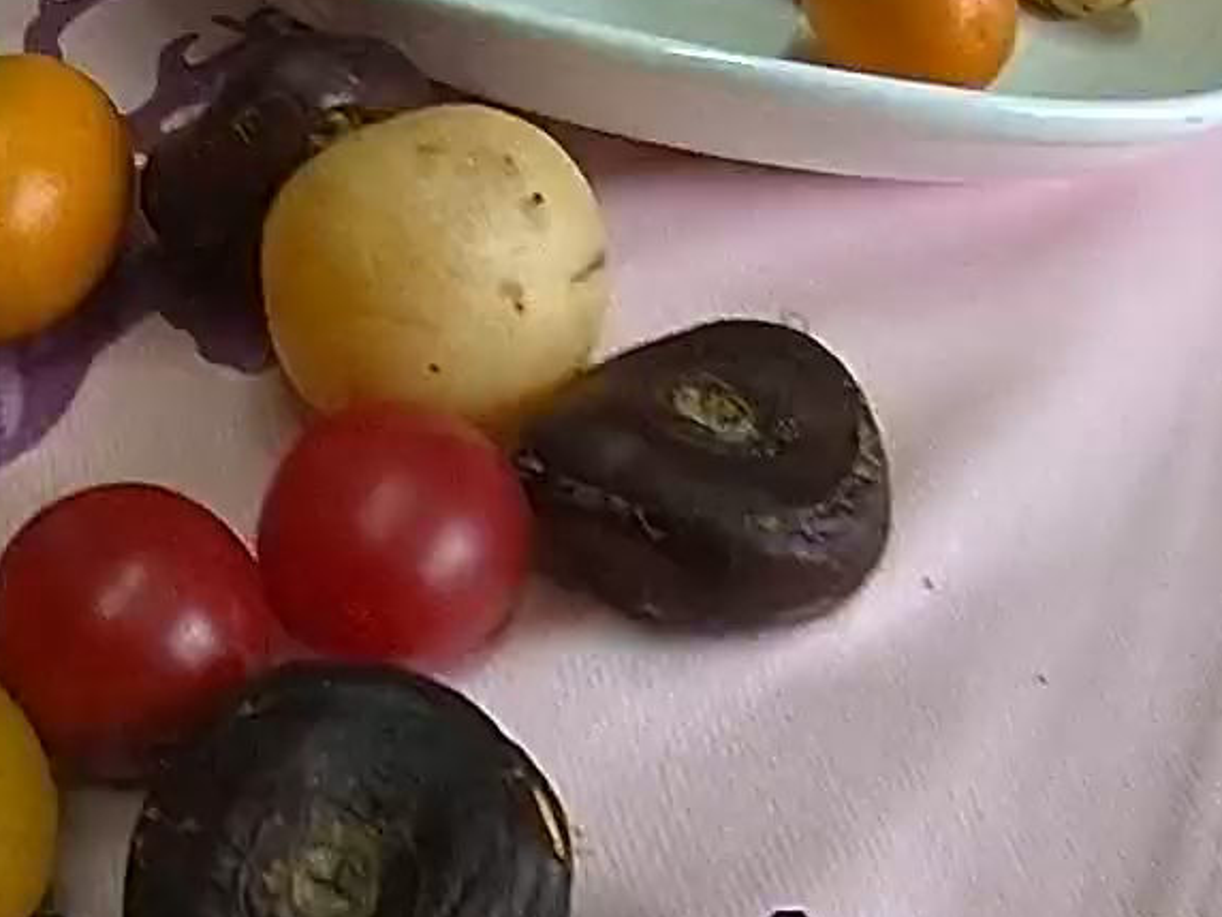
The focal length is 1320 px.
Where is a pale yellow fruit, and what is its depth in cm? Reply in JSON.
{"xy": [434, 253], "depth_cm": 14.3}
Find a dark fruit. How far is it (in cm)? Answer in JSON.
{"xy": [351, 871], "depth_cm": 11.2}
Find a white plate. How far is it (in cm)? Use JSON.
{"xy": [518, 22], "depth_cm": 16.5}
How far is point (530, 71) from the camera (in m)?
0.176
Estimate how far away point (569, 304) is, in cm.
14.8
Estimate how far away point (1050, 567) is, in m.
0.159
